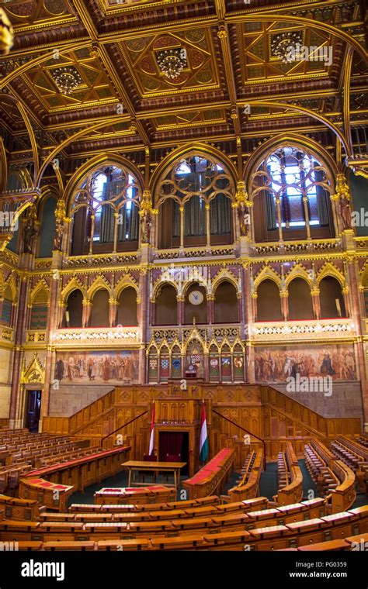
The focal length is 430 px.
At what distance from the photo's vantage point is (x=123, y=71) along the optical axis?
1803cm

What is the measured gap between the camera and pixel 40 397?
23734mm

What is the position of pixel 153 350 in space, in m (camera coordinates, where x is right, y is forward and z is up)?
(-1.48, 20.73, -2.72)

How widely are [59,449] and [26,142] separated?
1561 centimetres

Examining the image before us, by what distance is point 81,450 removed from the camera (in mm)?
14211

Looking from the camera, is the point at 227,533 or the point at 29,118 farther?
the point at 29,118

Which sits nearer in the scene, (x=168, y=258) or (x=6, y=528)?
(x=6, y=528)

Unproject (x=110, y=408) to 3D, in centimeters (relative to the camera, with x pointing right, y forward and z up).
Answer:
(-301, 1759, -469)

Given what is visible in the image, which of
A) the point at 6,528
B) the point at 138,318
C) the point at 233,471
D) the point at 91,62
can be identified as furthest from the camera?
the point at 138,318

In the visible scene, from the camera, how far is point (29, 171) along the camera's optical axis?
21844 mm

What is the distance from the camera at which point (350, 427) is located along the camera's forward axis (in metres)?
17.0

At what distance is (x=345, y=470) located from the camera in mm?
8070

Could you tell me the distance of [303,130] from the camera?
71.2ft

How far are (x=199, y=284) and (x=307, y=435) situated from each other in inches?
352

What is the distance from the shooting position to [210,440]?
606 inches

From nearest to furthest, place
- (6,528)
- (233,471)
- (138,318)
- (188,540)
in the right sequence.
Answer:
(188,540), (6,528), (233,471), (138,318)

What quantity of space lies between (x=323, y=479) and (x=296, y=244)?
14334 mm

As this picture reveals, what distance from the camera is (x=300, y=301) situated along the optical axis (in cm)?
2128

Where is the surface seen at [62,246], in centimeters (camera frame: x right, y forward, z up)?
(-658, 2325, 263)

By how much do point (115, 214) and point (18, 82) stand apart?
7.57 m

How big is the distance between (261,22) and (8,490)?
56.3 ft

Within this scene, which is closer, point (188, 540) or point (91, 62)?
point (188, 540)

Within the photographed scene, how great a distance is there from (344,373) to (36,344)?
591 inches
